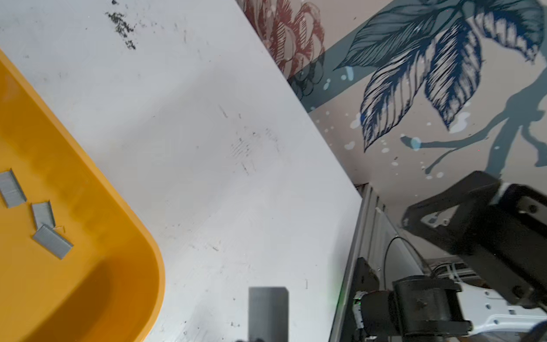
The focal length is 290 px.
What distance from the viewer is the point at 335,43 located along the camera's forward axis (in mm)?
599

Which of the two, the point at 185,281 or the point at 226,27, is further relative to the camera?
the point at 226,27

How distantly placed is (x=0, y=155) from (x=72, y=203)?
0.063 metres

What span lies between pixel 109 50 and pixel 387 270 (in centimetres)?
63.2

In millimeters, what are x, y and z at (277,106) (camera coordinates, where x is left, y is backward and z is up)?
(-4, -552, 110)

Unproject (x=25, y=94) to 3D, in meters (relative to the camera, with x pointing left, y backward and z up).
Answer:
(0.172, -0.191, 0.049)

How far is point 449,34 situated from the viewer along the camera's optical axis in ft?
1.711

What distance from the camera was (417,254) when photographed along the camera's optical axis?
31.85 inches

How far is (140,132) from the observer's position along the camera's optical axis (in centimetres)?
32.0

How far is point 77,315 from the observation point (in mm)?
216

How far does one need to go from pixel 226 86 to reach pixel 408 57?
0.335 m

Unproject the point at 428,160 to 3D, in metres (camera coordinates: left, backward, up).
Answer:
(-0.321, -0.654, 0.019)

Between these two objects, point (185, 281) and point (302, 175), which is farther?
point (302, 175)

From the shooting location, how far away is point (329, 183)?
23.61 inches

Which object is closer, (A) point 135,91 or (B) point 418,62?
(A) point 135,91

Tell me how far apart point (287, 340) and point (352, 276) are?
48.8cm

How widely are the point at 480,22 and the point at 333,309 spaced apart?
477mm

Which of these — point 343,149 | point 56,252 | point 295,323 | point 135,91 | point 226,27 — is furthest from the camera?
point 343,149

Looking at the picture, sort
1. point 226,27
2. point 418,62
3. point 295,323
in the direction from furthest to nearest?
1. point 418,62
2. point 226,27
3. point 295,323

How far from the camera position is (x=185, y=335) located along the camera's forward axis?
0.916 ft

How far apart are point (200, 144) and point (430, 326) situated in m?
0.378

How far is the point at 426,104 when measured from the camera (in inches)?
23.42

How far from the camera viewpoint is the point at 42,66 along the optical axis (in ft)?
0.870
